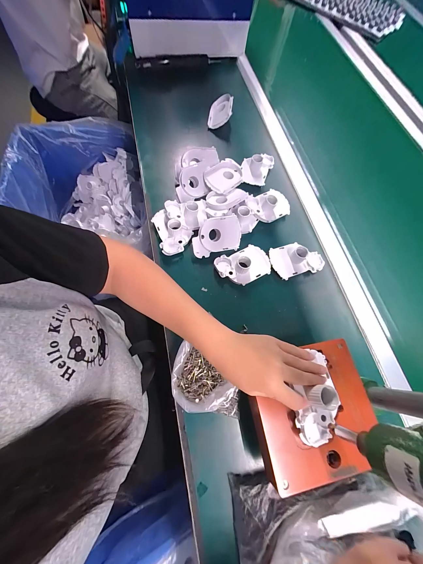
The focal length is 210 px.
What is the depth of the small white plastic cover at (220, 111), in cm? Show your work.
Opposite edges: (224, 94), (217, 128)
Physical size ≈ 9.0 cm
Apparent size = √((224 - 217)² + (128 - 94)²) = 35 px
Distance from the camera = focal length · physical size / apparent size = 210 · 9.0 / 35 = 54.0 cm
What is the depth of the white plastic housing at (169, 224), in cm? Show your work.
Opposite edges: (164, 203), (182, 252)
Physical size ≈ 10.3 cm
Apparent size = √((182 - 164)² + (252 - 203)²) = 52 px
Distance from the camera = focal length · physical size / apparent size = 210 · 10.3 / 52 = 41.6 cm
